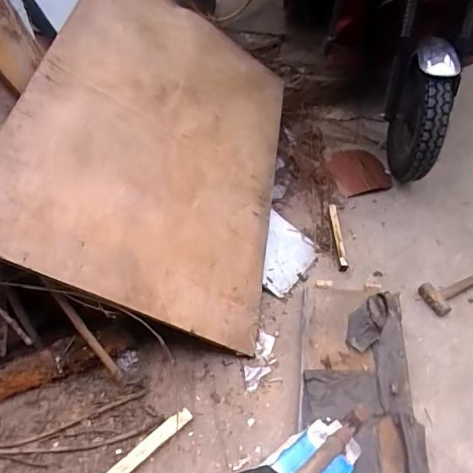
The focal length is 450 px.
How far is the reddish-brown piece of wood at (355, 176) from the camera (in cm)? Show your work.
Endpoints: (329, 173), (388, 173)
Physical span ≈ 23.0 cm
Span in pixels = 388 − 329 = 59 px
Distance from the camera = focal length × physical span ÷ span in pixels = 450 × 23.0 ÷ 59 = 175.4 cm
